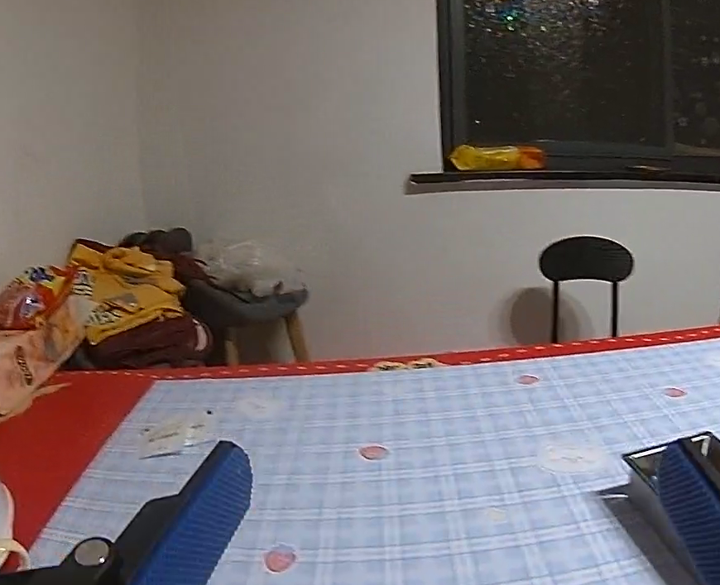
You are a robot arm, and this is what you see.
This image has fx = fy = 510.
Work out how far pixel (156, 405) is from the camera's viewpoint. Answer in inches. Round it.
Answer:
24 in
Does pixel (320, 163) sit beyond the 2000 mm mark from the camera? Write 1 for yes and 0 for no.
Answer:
0
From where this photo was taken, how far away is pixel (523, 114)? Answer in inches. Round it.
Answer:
54 in
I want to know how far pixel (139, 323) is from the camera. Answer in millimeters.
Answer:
845 mm
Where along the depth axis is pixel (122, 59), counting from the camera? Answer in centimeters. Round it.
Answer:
115 cm
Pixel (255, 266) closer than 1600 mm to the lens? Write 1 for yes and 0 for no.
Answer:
1
